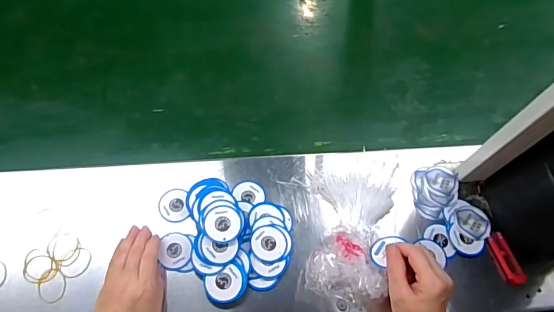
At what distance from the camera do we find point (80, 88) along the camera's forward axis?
0.651 m

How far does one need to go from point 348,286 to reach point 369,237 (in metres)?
0.067

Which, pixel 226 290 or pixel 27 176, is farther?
pixel 27 176

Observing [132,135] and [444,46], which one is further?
[444,46]

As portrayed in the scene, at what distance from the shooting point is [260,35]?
2.306 feet

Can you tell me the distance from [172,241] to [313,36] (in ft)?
1.410

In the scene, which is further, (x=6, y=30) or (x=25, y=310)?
(x=6, y=30)

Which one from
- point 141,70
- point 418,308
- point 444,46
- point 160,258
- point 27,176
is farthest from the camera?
point 444,46

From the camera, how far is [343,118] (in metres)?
0.651

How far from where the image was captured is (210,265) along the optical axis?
1.599 feet

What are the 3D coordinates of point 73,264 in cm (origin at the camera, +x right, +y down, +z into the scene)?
(-25.4, 13.6, 48.5)

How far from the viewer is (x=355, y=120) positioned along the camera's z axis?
2.135 ft

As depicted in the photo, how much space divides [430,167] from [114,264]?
44.6cm

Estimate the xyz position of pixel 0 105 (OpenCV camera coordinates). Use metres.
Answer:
(-0.440, -0.081, 0.613)

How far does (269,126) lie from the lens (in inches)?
24.84

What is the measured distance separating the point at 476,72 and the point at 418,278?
1.373 feet

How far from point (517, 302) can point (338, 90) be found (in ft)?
1.262

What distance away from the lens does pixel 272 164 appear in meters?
0.575

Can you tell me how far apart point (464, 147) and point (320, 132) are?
209 mm

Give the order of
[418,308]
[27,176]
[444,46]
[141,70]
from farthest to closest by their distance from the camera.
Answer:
1. [444,46]
2. [141,70]
3. [27,176]
4. [418,308]

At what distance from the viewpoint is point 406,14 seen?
2.487 feet

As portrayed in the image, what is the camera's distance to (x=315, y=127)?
2.091 ft

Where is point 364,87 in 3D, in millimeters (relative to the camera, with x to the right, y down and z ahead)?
(144, -114, 678)
